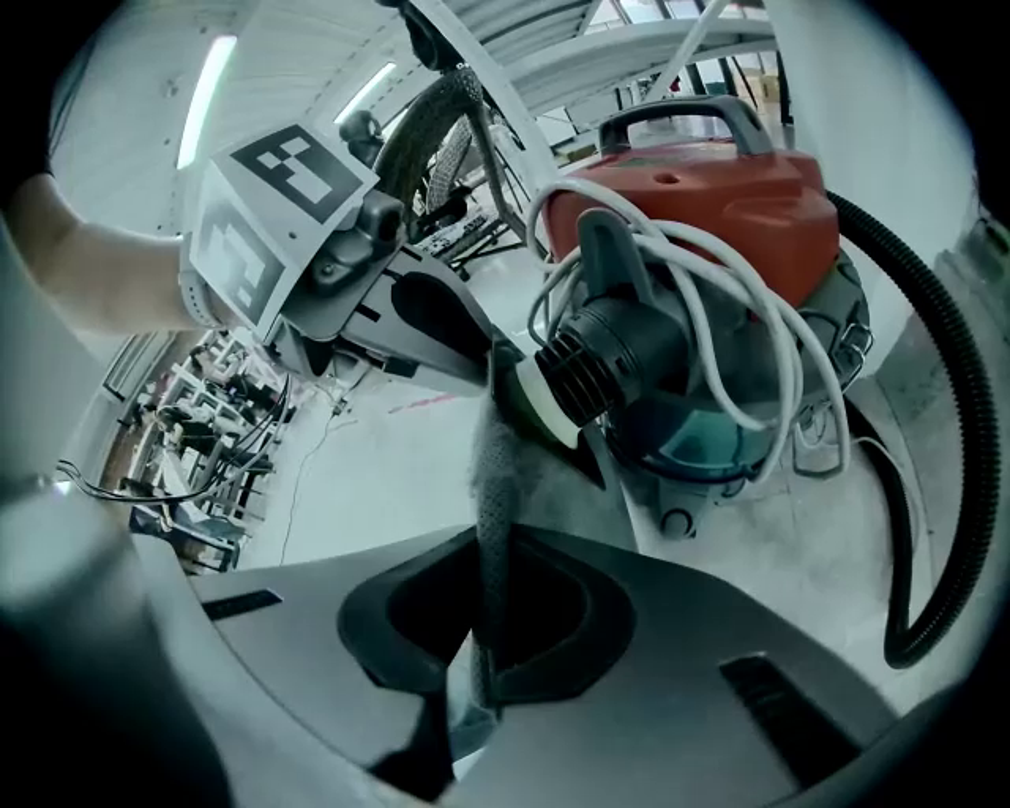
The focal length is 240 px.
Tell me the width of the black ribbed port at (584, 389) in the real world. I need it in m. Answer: 0.027 meters
